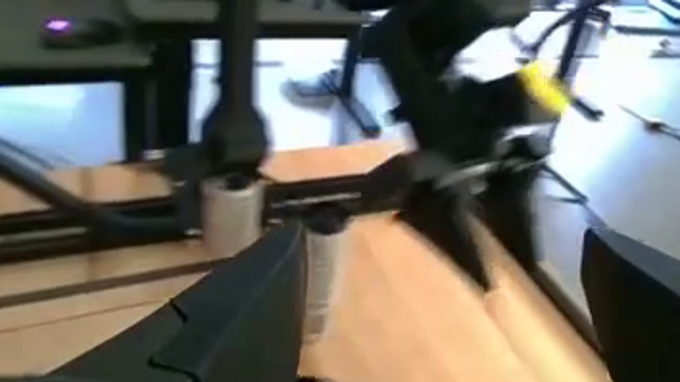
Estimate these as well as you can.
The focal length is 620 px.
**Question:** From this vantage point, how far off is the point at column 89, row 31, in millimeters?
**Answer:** 1111 millimeters.

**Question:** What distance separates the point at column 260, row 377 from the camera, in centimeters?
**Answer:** 8.0 centimeters.

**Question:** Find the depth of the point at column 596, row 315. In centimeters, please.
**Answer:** 9.8 centimeters.

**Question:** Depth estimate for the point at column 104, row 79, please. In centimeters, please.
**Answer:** 110.5 centimeters.

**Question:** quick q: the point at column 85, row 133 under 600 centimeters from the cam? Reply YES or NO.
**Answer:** YES.

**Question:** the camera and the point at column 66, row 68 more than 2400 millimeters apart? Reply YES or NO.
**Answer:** NO.

